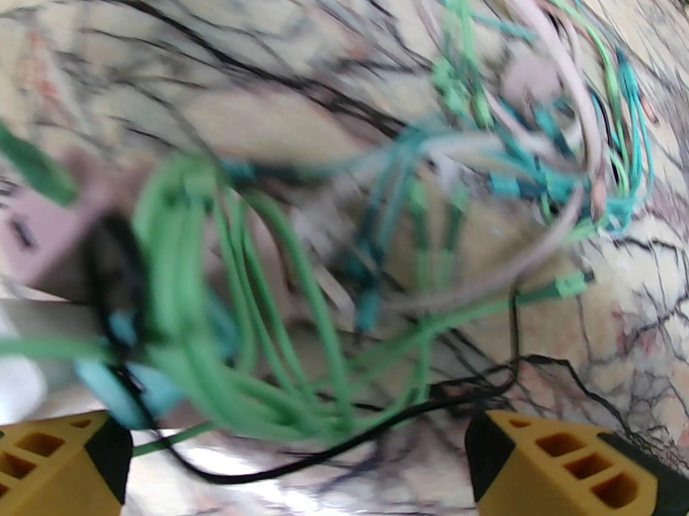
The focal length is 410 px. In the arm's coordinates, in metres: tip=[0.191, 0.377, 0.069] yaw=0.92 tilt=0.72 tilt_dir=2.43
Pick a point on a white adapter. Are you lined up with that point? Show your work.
White adapter: pixel (17, 383)
Going straight down, the gripper lands at: (300, 370)
Gap right in the picture ≈ -0.082 m
Gap up in the picture ≈ -0.001 m
Picture right, in the arm's axes = (cos(yaw), sin(yaw)) = (cos(0.92), sin(0.92)) = (0.606, 0.796)
Picture up, in the arm's axes = (-sin(yaw), cos(yaw)) = (-0.796, 0.606)
Move = gap right · picture right + gap up · picture up = -0.082 · (0.606, 0.796) + (-0.001) · (-0.796, 0.606) = (-0.049, -0.066) m
Target = tip + move = (0.191, 0.377) + (-0.049, -0.066) = (0.142, 0.311) m
Distance to move = √((-0.049)² + (-0.066)²) = 0.082 m
Lined up (within 0.02 m)? 0.082 ≥ 0.02, so no
